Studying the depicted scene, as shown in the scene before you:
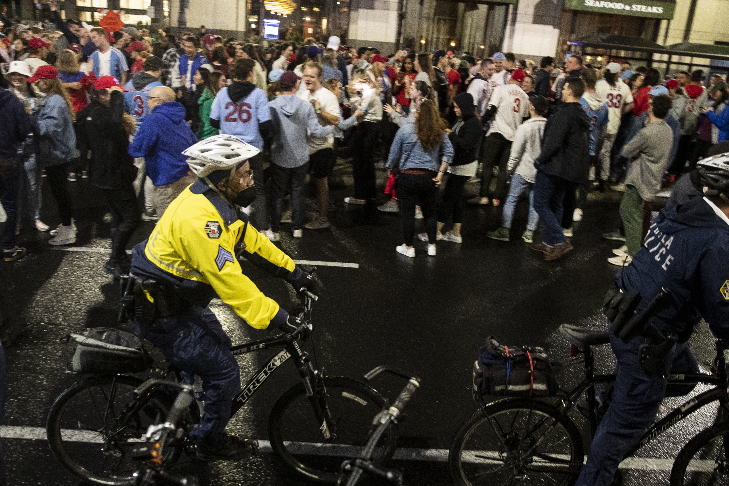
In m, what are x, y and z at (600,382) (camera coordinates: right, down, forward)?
(1.46, 0.87, 3.90)

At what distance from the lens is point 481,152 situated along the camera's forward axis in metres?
11.3

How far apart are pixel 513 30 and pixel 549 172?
21.9 meters

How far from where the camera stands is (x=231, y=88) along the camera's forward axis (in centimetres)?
772

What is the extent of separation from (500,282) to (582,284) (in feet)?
3.49

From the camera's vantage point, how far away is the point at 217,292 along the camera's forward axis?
138 inches

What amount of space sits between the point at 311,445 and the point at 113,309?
115 inches

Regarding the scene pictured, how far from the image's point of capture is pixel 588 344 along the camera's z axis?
3874mm

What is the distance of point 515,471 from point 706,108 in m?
12.1

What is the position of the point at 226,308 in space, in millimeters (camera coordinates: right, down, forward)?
(-1443, 680, 6525)

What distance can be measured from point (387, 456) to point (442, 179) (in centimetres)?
624

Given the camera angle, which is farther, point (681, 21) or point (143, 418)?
point (681, 21)

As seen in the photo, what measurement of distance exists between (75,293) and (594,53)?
25485 mm

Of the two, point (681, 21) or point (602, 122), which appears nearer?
point (602, 122)

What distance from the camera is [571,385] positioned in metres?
5.50

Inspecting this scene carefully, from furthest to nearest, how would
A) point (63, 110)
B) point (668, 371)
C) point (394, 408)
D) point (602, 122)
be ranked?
point (602, 122), point (63, 110), point (668, 371), point (394, 408)

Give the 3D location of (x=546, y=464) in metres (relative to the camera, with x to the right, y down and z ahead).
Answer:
(1.13, 1.38, 3.89)

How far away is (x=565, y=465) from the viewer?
12.7ft

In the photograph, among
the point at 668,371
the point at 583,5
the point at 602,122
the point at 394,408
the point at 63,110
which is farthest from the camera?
the point at 583,5

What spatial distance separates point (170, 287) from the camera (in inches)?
142

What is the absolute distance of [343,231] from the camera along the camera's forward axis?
9.07 m

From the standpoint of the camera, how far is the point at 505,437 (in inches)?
151

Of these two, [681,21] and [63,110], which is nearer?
[63,110]
